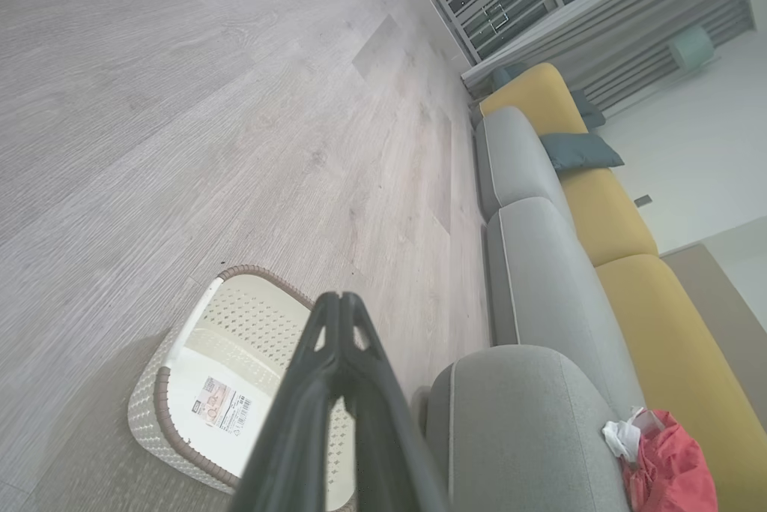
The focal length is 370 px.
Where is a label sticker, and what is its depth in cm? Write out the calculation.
Location: (220, 405)
Endpoints: (200, 395), (246, 420)
Apparent size = √((246 − 200)² + (420 − 395)²) = 52 px
Actual size ≈ 7.7 cm
Distance = focal length × actual size / apparent size = 370 × 7.7 / 52 = 54.8 cm
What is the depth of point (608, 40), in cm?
317.2
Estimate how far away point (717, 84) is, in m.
2.786
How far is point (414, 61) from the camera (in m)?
2.346
